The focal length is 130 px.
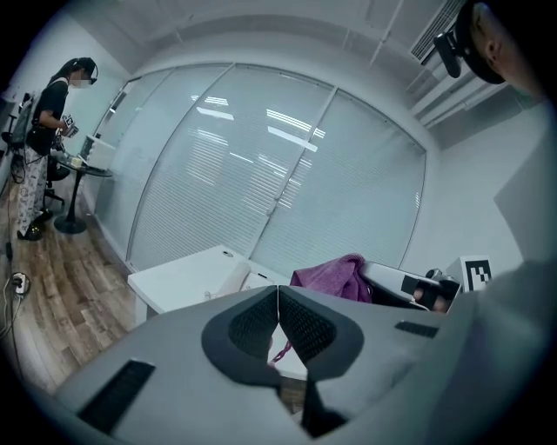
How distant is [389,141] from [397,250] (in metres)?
0.924

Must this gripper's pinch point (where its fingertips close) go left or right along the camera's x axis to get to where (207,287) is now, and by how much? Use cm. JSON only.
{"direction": "left", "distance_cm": 24.0}

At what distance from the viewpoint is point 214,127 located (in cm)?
84.2

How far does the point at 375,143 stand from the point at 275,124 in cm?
81.0

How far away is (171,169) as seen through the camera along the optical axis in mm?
840

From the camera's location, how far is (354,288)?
0.143 m

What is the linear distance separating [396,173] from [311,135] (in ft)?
2.480

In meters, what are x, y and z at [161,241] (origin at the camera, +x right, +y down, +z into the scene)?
(-0.932, 0.158, 0.835)

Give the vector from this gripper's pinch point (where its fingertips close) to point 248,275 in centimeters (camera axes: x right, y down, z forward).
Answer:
(-12.2, 15.1, 35.3)

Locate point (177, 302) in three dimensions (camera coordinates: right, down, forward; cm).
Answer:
(-25.6, 20.4, 25.1)

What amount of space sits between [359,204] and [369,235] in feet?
0.737

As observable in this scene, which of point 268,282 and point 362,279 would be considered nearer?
point 362,279

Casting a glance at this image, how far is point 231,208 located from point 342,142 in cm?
93.0

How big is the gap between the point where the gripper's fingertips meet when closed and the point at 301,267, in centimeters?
76.1

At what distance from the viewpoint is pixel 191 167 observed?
0.838m

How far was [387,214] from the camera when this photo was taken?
32.05 inches

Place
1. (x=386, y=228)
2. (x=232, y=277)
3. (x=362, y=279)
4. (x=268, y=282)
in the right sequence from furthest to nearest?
(x=386, y=228)
(x=268, y=282)
(x=232, y=277)
(x=362, y=279)

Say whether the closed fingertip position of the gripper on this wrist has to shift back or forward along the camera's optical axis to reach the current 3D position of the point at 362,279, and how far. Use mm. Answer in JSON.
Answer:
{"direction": "forward", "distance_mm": 37}

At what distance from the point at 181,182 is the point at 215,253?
0.645 meters

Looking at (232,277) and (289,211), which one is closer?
(232,277)

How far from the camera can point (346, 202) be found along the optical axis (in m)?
0.822

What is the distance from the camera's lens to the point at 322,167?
83.0 cm

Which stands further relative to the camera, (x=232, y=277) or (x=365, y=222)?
(x=365, y=222)

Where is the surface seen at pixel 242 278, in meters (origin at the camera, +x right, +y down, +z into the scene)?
(-0.120, 0.189, 0.404)

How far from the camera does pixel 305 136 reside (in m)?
0.827

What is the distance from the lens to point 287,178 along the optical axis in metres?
0.814

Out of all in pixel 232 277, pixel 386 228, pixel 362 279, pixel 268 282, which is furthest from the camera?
pixel 386 228
